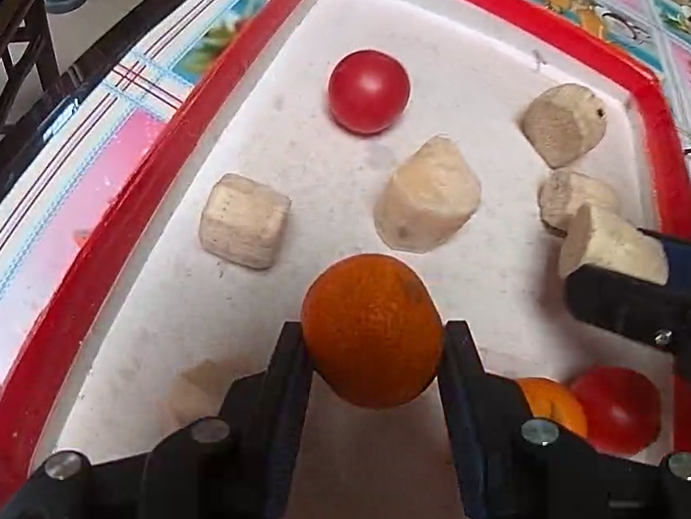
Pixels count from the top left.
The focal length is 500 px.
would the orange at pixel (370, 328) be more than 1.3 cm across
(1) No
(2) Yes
(2) Yes
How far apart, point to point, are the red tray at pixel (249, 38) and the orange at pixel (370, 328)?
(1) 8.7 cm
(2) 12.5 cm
(2) 12.5 cm
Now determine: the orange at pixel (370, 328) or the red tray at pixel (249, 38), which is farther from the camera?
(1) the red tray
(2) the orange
(1) the red tray
